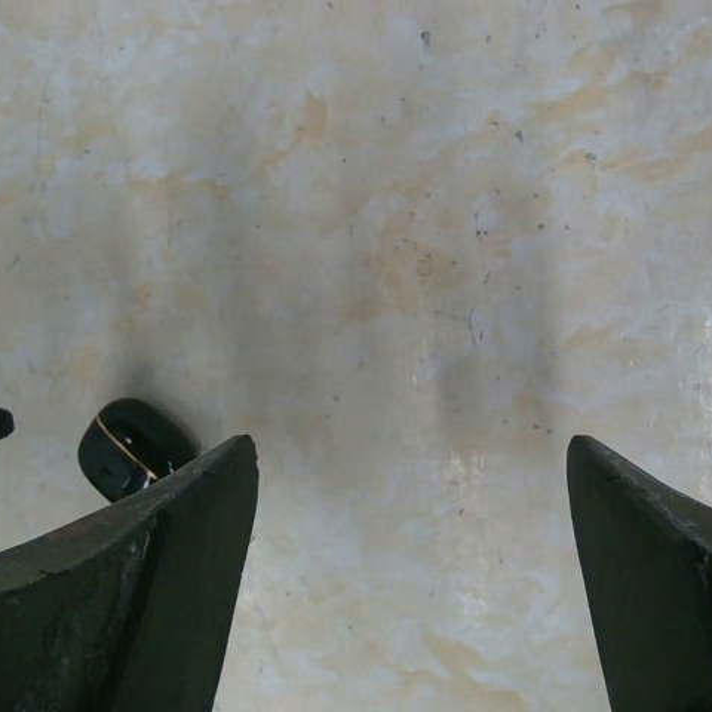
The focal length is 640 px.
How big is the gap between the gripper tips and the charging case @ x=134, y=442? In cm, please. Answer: 18.1 cm.
